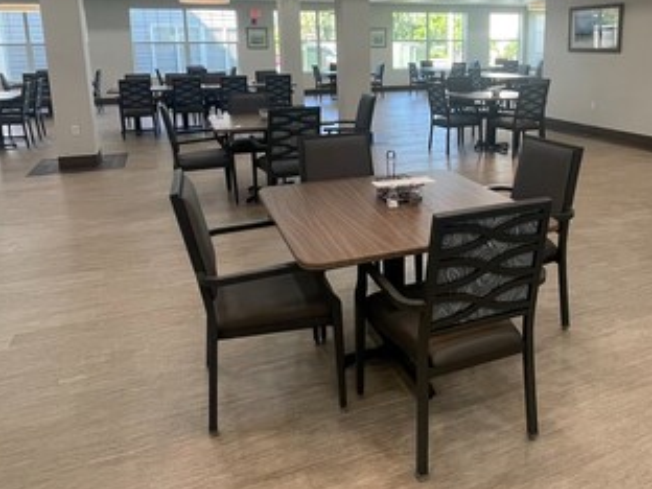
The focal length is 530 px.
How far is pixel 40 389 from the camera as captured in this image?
2.74 meters

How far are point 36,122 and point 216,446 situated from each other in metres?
9.21

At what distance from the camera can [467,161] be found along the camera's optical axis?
630 centimetres

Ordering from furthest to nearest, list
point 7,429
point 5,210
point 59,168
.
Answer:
point 59,168 → point 5,210 → point 7,429

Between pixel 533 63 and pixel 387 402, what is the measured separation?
15171 mm

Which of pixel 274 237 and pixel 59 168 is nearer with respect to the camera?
pixel 274 237

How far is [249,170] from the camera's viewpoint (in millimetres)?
6510

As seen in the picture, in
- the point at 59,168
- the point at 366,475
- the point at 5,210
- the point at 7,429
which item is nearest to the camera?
the point at 366,475

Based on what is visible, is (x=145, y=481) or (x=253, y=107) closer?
(x=145, y=481)

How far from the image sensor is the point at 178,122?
1036 cm

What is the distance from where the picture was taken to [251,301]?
2.29 m

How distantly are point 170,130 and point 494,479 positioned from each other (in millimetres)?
4121

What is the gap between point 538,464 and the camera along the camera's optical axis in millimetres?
2019

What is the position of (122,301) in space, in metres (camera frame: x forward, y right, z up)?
(3.47, -1.15, -0.28)

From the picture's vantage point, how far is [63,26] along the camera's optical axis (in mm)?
6211

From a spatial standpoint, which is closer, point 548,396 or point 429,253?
point 429,253

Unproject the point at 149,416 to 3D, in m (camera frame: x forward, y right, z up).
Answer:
(2.49, -0.68, -0.66)

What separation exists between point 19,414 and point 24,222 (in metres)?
2.92

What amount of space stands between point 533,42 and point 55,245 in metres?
15.1

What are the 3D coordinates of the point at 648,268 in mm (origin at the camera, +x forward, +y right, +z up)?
(3341, 2145, -144)

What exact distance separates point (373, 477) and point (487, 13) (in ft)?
51.3

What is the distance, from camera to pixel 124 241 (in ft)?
14.5

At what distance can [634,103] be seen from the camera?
272 inches
